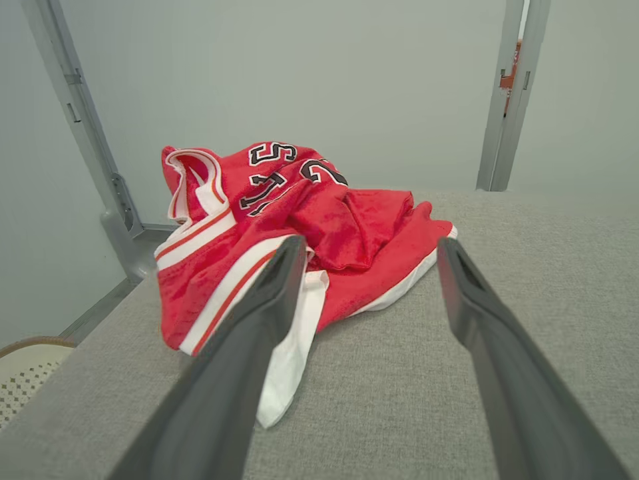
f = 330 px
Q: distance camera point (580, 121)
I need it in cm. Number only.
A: 60.2
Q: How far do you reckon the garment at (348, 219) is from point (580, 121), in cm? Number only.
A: 64.1
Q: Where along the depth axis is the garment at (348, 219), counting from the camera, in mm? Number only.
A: 302
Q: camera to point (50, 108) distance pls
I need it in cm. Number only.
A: 62.1
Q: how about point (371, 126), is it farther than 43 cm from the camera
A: yep
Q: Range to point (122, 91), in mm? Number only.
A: 843
